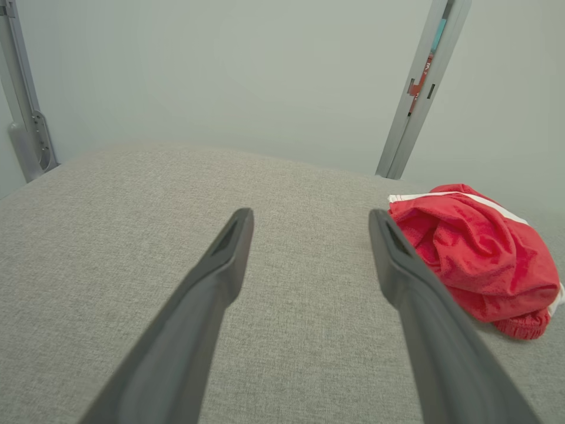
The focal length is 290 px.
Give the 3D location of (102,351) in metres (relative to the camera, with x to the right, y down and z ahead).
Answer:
(-0.121, 0.094, 0.199)

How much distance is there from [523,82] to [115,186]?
849 mm

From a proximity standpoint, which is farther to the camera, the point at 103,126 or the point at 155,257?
the point at 103,126

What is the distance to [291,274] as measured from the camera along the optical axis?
263mm

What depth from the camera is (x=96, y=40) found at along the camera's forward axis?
27.50 inches

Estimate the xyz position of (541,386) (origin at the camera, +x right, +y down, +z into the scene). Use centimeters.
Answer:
(20.1, 13.7, 20.5)

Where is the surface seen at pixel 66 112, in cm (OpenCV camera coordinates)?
(-60.8, -28.0, 81.7)

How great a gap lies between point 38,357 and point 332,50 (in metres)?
0.702

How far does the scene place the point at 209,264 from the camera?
83 mm

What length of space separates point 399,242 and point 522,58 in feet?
2.605

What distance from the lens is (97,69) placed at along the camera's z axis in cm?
73.6

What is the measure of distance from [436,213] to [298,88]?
1.816ft

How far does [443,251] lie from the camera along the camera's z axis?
233 millimetres

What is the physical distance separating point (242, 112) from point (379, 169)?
1.320 ft

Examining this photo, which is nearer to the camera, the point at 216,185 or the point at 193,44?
the point at 216,185

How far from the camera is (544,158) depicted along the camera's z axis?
0.694 meters

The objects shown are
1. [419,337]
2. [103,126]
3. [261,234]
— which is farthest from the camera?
[103,126]

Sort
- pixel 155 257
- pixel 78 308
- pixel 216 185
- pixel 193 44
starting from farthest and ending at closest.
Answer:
pixel 193 44 → pixel 216 185 → pixel 155 257 → pixel 78 308

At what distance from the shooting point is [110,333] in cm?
20.8

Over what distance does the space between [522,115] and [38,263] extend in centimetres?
93.4

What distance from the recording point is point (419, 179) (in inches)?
30.50

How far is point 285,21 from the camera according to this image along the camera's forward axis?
0.620 meters

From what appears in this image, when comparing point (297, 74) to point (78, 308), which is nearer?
point (78, 308)
